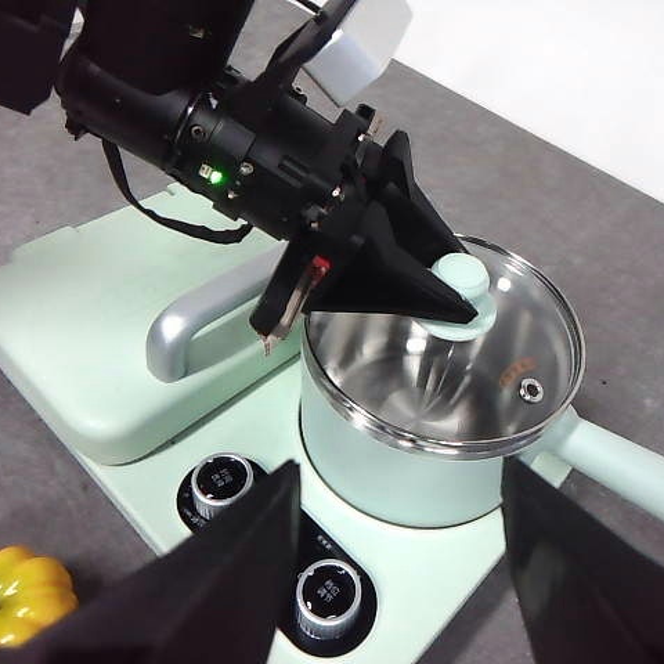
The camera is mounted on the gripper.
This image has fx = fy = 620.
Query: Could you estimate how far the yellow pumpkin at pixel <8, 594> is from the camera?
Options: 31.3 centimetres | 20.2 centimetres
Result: 31.3 centimetres
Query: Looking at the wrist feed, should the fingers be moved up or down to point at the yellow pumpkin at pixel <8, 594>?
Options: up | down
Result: down
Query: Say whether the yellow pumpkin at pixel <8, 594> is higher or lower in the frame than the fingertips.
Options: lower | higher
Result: lower
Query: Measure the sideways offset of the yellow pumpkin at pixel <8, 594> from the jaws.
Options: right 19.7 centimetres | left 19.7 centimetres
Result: left 19.7 centimetres
